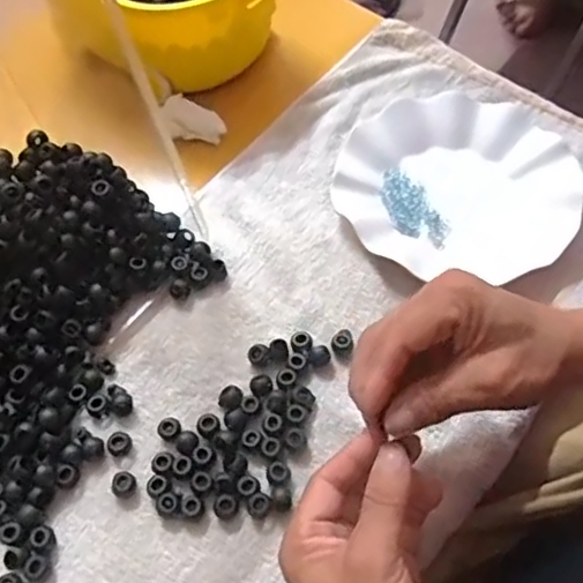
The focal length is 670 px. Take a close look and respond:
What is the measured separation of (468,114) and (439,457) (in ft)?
0.995

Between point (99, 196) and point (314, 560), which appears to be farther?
point (99, 196)

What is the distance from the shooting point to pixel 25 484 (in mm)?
411

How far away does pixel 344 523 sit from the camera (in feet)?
1.197

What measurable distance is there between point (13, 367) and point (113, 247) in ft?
0.348

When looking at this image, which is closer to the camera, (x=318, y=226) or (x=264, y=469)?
(x=264, y=469)

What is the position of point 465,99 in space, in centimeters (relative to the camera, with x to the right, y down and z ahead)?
(14.8, -16.3, 57.3)

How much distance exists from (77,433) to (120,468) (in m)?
0.036

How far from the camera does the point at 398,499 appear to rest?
0.330 metres

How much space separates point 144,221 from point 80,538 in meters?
0.219

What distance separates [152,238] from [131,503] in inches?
7.32

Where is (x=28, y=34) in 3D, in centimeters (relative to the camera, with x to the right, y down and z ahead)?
(-25.1, -24.5, 64.0)

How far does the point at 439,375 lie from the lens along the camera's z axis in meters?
0.345

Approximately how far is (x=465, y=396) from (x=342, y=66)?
1.261 feet

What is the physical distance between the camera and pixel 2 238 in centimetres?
44.3

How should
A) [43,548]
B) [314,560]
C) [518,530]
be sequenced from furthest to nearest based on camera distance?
[518,530], [43,548], [314,560]

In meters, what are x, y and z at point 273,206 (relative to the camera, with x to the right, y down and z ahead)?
(-0.015, -0.068, 0.538)

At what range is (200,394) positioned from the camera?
1.490 ft

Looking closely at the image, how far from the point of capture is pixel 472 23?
4.967 feet

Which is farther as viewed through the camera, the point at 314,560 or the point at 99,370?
the point at 99,370

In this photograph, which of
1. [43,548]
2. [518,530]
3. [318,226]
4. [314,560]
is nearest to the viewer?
[314,560]

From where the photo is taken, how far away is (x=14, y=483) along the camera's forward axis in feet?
1.351

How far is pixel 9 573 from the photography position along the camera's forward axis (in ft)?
1.276
